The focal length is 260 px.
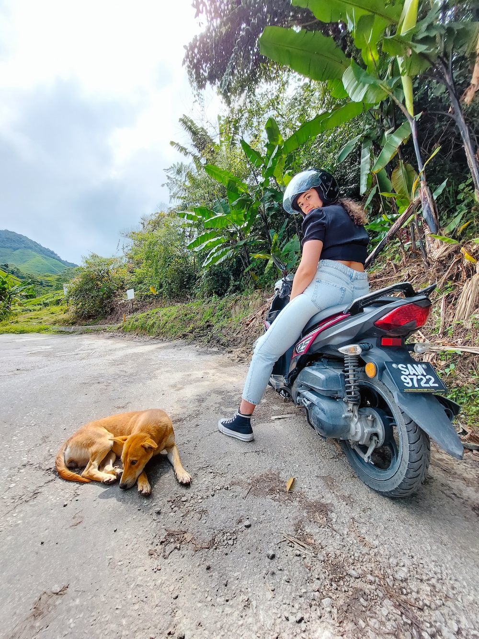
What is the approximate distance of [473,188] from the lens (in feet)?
12.0

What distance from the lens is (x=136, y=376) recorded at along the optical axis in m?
3.97

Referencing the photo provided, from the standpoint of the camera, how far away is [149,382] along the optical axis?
3600 mm

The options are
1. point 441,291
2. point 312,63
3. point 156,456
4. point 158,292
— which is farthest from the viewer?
point 158,292

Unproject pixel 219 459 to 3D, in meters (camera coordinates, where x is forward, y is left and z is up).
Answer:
(1.86, 0.14, -0.99)

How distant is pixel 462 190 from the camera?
3.82 m

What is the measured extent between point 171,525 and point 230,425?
856mm

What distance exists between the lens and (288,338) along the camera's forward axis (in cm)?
187

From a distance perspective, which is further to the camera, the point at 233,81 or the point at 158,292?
the point at 158,292

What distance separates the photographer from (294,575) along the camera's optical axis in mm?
1056

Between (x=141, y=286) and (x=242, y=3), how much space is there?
10.2 m

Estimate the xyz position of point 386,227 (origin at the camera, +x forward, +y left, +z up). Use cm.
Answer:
(409, -228, 142)

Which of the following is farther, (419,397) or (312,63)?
(312,63)

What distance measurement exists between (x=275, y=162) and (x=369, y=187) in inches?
66.2

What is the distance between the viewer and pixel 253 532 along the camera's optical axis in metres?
1.27

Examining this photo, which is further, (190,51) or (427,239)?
(190,51)

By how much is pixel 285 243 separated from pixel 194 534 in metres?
5.83

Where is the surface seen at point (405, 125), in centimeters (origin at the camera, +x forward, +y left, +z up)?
(343, -216, 251)

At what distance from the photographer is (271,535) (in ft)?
4.08

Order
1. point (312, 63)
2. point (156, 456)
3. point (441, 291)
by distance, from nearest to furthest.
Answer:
point (156, 456), point (441, 291), point (312, 63)

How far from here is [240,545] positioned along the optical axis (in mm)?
1206

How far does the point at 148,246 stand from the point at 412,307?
11.0 meters

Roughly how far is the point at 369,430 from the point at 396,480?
252 mm
